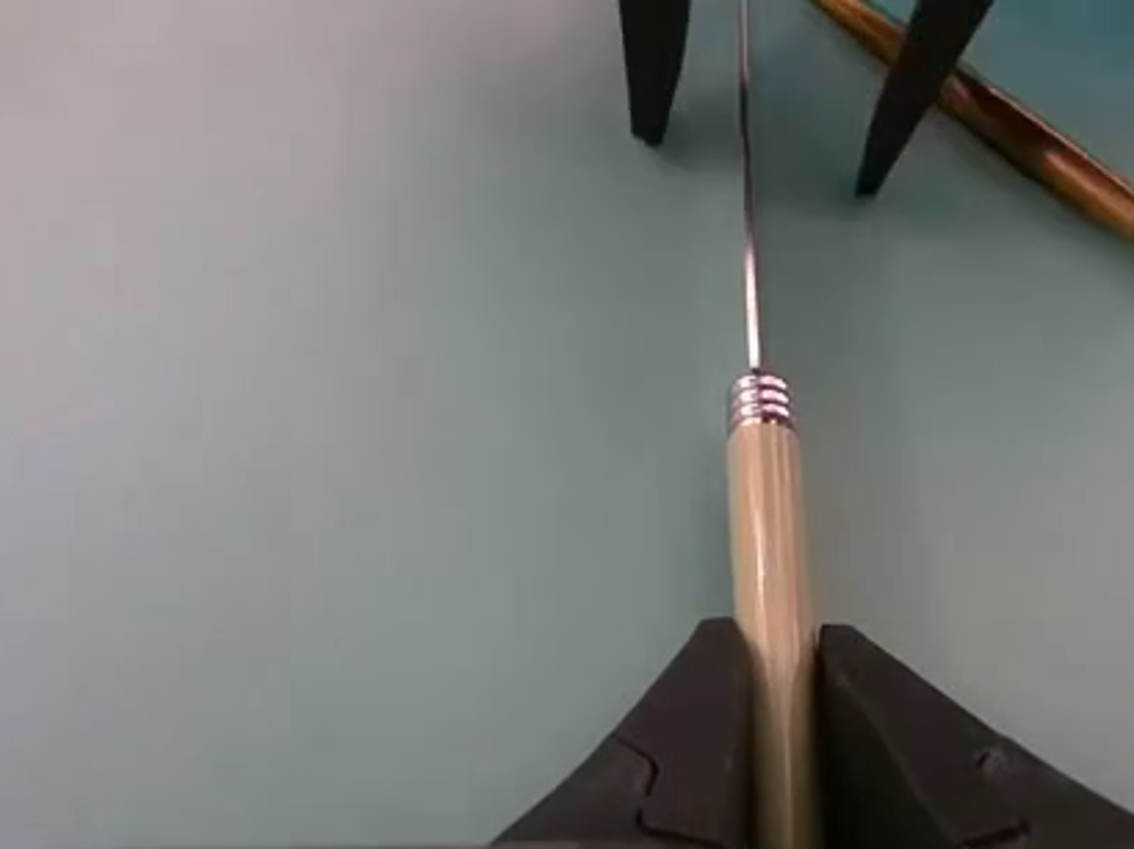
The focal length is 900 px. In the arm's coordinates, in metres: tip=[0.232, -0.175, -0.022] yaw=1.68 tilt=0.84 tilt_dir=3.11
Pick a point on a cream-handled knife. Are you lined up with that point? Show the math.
Cream-handled knife: at (767, 499)
Spot straight below the gripper: (779, 662)
Gap right in the picture ≈ -0.003 m
Gap up in the picture ≈ 0.019 m
Picture right, in the arm's axes = (cos(yaw), sin(yaw)) = (cos(1.68), sin(1.68)) = (-0.109, 0.994)
Picture up, in the arm's axes = (-sin(yaw), cos(yaw)) = (-0.994, -0.109)
Move = gap right · picture right + gap up · picture up = -0.003 · (-0.109, 0.994) + 0.019 · (-0.994, -0.109) = (-0.019, -0.005) m
New position = tip + move = (0.232, -0.175) + (-0.019, -0.005) = (0.213, -0.180) m
Distance to move = √((-0.019)² + (-0.005)²) = 0.01965 m
Lined up (within 0.02 m)? 0.01965 < 0.02, so yes
